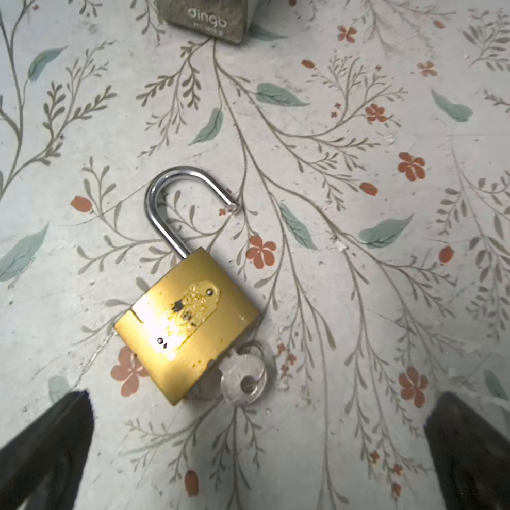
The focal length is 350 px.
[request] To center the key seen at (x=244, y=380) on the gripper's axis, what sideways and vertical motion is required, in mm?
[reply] Aligning the claw with the key seen at (x=244, y=380) in the gripper's frame takes 6mm to the left and 39mm down.
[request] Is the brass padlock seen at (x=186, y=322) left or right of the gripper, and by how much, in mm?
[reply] Close to 29mm to the left.
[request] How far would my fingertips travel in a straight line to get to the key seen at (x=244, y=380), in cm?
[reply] The fingertips are 5.7cm from the key seen at (x=244, y=380).
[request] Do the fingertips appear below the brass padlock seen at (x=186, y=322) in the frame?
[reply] Yes.
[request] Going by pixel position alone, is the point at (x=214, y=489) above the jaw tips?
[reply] No.
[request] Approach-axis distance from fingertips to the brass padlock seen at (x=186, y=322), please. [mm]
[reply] Roughly 46mm ahead of the tips.
